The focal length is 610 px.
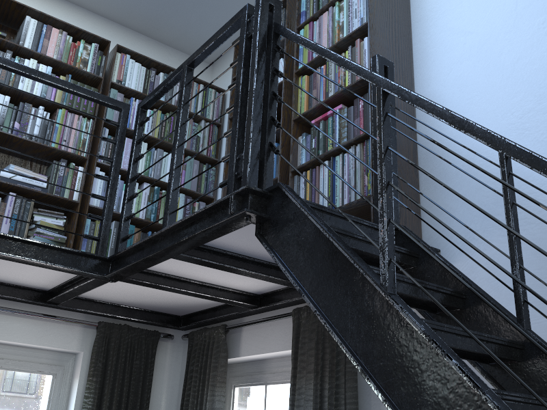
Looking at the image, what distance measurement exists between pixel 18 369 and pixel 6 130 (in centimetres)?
136

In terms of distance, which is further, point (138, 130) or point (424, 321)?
point (138, 130)

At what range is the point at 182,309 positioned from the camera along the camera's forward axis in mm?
3757

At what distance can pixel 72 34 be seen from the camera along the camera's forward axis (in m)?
3.87

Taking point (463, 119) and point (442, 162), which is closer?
point (463, 119)

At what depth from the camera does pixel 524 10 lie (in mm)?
2439

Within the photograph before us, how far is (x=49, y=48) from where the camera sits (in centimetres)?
368

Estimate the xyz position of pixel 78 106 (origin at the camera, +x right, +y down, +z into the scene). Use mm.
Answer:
(-1203, -608, 3687)

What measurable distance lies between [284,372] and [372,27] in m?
1.82

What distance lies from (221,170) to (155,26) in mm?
1184

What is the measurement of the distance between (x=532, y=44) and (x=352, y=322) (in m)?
1.47

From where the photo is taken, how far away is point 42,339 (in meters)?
3.45

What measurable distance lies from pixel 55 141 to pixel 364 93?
1.85 metres

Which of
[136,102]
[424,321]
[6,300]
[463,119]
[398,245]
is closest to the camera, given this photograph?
[463,119]

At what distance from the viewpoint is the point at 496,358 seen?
120cm

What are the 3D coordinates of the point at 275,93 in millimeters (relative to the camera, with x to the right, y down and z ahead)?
(6, -401, 2164)

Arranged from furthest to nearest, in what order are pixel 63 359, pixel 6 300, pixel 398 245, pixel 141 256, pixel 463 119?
pixel 63 359 → pixel 6 300 → pixel 141 256 → pixel 398 245 → pixel 463 119

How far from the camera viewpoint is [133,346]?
3.67 meters

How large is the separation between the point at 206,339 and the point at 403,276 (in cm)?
199

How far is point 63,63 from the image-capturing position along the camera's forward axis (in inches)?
145

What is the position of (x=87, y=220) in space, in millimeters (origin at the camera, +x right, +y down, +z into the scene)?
(-1090, 90, 3520)

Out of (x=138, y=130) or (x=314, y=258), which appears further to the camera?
(x=138, y=130)

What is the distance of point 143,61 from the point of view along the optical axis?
4.11 meters
